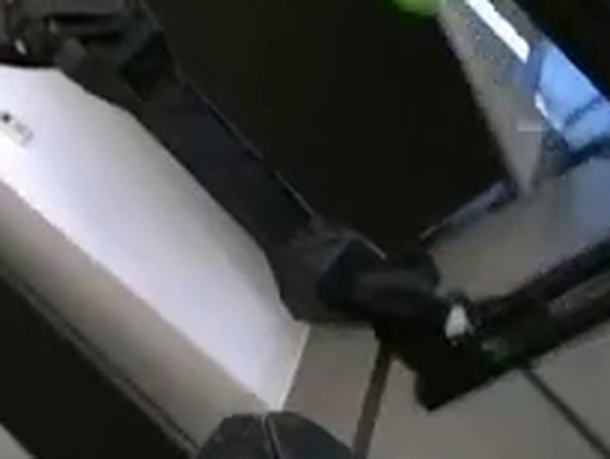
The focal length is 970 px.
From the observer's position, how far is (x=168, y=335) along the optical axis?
2.808m

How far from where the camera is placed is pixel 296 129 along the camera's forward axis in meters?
2.893

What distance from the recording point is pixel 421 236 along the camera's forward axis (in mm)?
2961

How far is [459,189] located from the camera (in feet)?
9.352

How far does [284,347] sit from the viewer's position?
10.018 feet

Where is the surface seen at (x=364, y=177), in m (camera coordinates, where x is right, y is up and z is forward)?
(0.166, 0.151, 2.912)

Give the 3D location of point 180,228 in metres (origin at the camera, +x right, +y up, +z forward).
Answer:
(-0.393, 0.003, 2.958)

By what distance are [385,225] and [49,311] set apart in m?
1.053

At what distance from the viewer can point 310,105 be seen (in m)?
2.837

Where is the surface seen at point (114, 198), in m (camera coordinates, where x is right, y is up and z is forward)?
(-0.575, 0.093, 2.841)

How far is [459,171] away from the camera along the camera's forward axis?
2815 millimetres

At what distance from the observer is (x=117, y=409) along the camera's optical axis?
2.825 metres

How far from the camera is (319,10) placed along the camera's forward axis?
2668mm
